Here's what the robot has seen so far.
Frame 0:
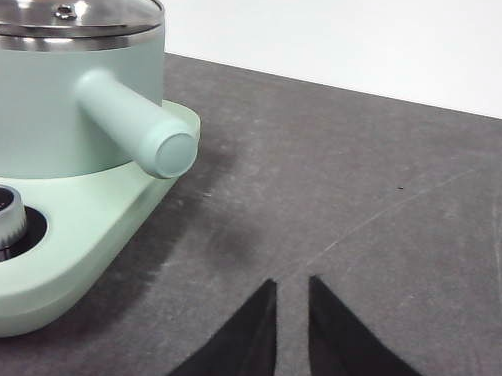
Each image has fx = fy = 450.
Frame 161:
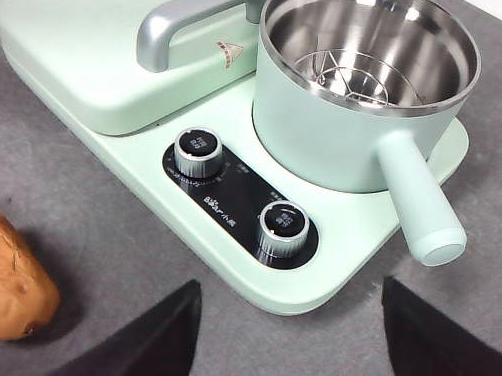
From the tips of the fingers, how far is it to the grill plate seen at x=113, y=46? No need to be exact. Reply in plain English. roughly 30 cm
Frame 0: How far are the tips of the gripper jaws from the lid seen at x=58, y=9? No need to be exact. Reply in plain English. 22 cm away.
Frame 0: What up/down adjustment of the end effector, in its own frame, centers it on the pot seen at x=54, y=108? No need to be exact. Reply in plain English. It's 2 cm up.
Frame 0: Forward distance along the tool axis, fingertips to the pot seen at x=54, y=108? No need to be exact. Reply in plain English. About 15 cm, forward only.
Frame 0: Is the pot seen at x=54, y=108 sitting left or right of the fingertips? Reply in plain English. Hmm, left.
